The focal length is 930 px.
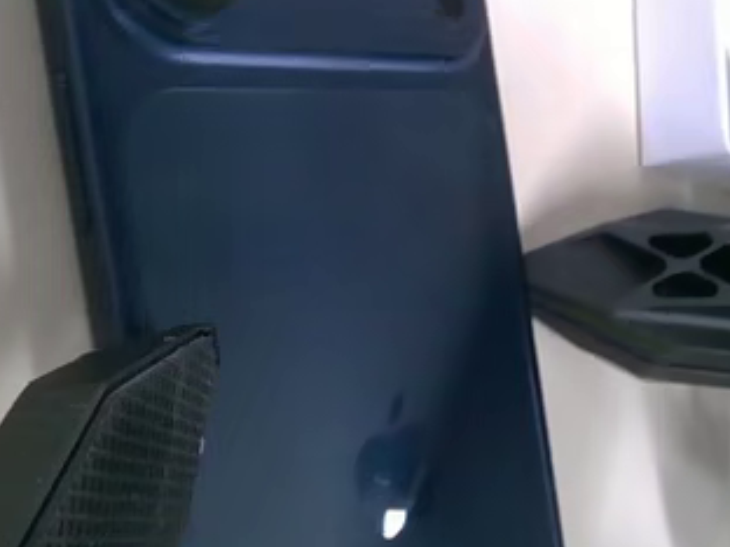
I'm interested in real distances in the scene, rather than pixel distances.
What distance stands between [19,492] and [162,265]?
0.045 meters

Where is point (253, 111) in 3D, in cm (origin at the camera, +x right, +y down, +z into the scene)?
(-1.4, -2.1, 11.8)

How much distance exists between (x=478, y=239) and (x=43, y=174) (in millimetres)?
68

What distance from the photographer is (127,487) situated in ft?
0.264

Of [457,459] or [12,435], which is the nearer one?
[12,435]

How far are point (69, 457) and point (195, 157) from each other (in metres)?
0.050

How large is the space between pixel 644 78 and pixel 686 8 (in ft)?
0.061

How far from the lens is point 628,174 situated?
185 millimetres

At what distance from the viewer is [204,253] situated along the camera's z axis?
0.112m

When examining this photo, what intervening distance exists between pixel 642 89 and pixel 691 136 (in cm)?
1.5

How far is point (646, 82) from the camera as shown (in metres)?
0.193

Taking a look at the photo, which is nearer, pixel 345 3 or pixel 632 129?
pixel 345 3

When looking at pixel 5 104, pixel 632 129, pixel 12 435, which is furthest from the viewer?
pixel 632 129

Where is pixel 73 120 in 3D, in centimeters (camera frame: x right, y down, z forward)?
(-3.2, -1.7, 10.5)

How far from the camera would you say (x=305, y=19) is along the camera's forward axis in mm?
125

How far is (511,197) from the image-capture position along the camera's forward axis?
152 millimetres

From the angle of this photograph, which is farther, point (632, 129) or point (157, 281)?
point (632, 129)

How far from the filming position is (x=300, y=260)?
0.122m

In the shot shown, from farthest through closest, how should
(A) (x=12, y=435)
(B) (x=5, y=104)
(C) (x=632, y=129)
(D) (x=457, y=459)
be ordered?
1. (C) (x=632, y=129)
2. (D) (x=457, y=459)
3. (B) (x=5, y=104)
4. (A) (x=12, y=435)

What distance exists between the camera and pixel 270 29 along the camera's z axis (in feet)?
0.396

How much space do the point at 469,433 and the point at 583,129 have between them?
6.7 centimetres

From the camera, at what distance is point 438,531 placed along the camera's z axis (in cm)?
13.8

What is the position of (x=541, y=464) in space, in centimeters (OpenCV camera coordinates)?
(3.0, 3.2, 15.4)
